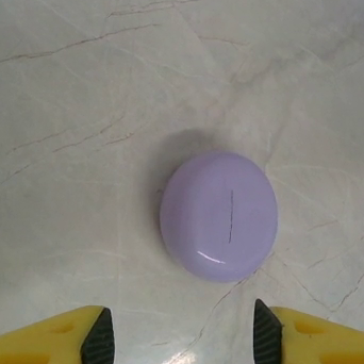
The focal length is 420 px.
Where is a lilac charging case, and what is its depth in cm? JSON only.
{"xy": [219, 215], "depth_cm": 14.9}
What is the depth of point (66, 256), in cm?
13.7
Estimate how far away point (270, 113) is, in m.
0.195
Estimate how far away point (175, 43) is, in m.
0.168
